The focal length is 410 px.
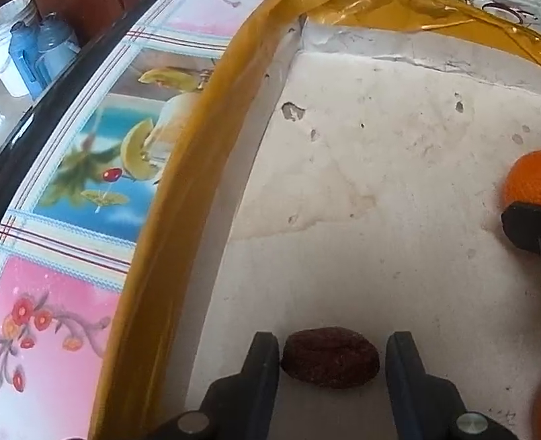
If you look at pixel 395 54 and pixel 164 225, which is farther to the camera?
pixel 395 54

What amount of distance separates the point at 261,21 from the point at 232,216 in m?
0.082

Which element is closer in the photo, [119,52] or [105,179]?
[105,179]

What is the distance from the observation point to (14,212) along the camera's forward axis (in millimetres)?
177

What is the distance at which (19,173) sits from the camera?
0.191 metres

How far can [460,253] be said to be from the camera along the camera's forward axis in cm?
14.5

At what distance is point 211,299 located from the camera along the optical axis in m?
0.143

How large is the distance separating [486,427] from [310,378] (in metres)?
0.061

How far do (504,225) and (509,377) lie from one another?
0.185ft

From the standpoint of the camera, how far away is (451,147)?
6.79 inches

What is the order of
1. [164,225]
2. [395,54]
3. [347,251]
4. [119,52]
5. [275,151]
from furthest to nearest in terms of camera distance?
[119,52]
[395,54]
[275,151]
[347,251]
[164,225]

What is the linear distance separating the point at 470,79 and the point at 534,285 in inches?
4.68

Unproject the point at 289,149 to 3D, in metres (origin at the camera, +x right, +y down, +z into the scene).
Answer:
(0.008, -0.030, 0.176)

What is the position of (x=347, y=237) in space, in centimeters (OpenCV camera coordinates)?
(2.8, 0.7, 15.2)

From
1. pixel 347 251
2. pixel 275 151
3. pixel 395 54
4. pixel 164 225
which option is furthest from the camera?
pixel 395 54

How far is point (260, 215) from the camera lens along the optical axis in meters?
0.160

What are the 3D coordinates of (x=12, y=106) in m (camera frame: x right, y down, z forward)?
(-1.142, -0.494, 1.502)

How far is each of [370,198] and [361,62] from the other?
8.5cm

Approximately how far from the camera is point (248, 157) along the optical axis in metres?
0.168

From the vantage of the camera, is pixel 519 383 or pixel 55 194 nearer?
pixel 519 383

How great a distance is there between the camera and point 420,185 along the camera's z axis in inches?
6.41

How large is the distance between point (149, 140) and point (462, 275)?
0.153 meters

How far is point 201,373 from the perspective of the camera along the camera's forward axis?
12.9 cm
